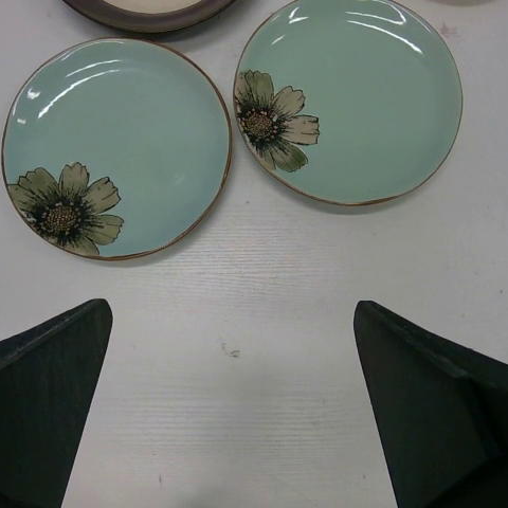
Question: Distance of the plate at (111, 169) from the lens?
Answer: 360 millimeters.

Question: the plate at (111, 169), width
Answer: 196 millimeters.

